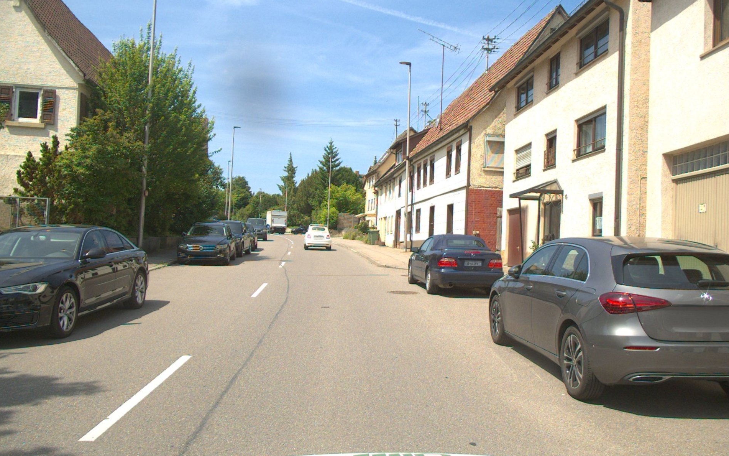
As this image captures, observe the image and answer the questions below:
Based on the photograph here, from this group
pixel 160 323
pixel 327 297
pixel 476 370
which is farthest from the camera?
pixel 327 297

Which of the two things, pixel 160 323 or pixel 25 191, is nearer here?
pixel 160 323

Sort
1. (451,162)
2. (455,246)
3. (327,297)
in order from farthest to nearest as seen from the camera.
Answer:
1. (451,162)
2. (455,246)
3. (327,297)

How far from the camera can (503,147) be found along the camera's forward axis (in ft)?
81.3

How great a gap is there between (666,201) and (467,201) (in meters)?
12.0

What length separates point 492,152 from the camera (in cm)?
2477

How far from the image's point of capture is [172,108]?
24.6 metres

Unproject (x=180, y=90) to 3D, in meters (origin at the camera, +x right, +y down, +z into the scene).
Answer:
(-7.51, -5.35, 25.35)

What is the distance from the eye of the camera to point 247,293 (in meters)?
13.8

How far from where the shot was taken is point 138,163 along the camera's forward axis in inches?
858

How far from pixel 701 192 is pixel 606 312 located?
306 inches

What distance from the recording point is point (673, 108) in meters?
12.3

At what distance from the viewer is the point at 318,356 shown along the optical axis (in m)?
7.23

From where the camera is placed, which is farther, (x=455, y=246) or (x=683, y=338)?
(x=455, y=246)

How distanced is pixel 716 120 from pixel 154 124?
2096 cm

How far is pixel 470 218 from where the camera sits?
965 inches

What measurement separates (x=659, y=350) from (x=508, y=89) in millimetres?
19969

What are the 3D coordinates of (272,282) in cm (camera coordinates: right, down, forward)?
(-241, 136, 1621)

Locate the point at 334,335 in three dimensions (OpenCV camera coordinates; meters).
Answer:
(-0.43, 1.44, 8.77)

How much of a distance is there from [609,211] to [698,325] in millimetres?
11193

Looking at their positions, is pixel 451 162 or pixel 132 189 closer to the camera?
pixel 132 189

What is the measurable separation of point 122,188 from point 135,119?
3.22m

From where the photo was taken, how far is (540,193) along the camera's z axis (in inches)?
781
